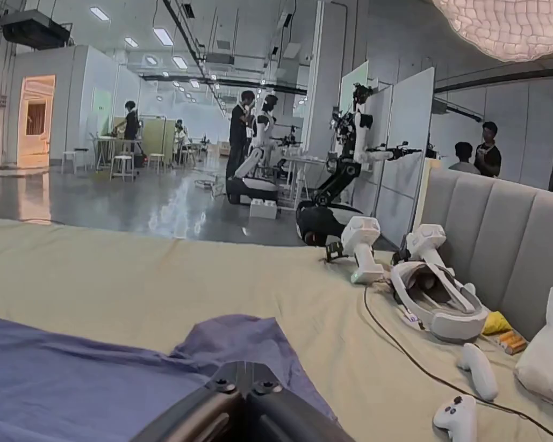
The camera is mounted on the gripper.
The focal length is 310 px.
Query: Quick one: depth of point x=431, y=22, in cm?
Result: 571.2 cm
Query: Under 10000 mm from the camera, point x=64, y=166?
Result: Yes
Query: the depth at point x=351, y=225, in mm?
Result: 895 mm
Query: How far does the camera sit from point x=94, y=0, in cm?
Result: 488.6 cm
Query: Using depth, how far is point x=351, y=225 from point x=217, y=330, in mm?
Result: 563 mm
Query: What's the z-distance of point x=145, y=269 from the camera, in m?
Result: 0.713 m
